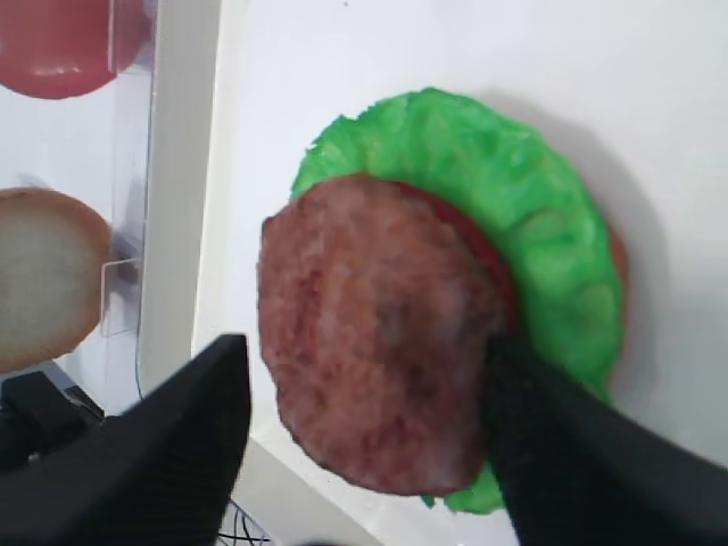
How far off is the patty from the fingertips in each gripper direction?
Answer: Right 4 millimetres; up 8 millimetres; forward 11 millimetres
